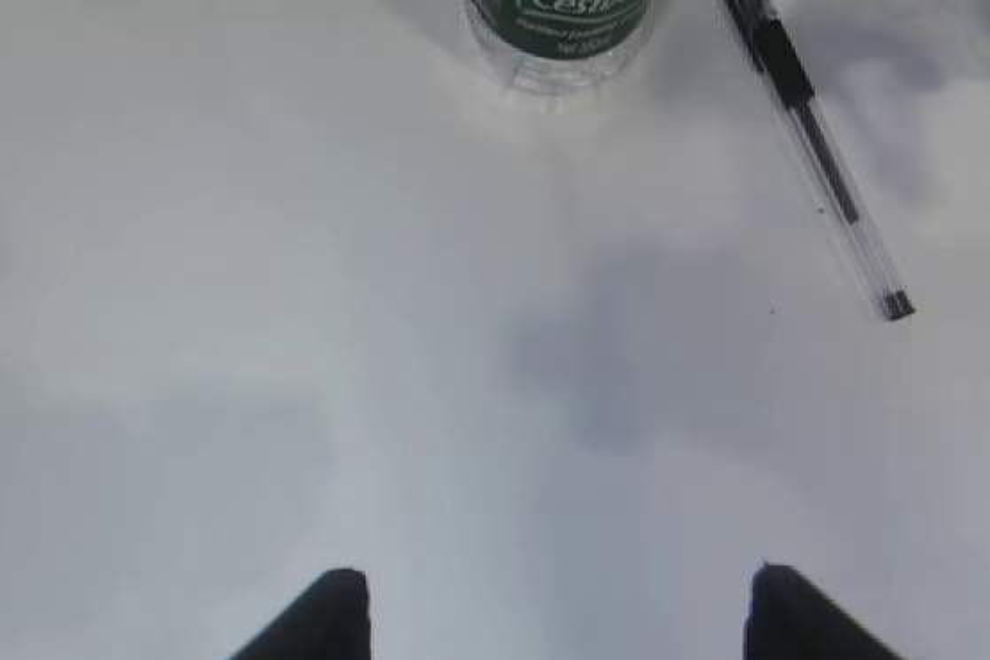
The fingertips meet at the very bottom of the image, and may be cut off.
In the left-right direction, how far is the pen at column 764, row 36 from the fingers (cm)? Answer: 7.3 cm to the right, approximately.
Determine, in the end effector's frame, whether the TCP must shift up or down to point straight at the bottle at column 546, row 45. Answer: Move the gripper up.
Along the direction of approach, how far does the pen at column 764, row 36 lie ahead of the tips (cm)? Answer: Around 22.8 cm to go.
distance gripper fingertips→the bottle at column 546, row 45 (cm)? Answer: My estimate: 19.9 cm.
